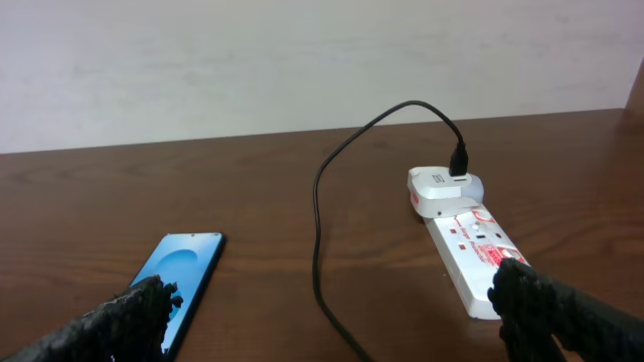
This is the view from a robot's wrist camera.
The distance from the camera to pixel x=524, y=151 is 485 millimeters.
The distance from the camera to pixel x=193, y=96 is 576 millimeters.
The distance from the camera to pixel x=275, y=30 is 522 millimeters.
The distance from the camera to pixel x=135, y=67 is 552 millimeters.
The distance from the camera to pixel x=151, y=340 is 87 millimeters.
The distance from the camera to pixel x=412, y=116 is 599 millimeters.
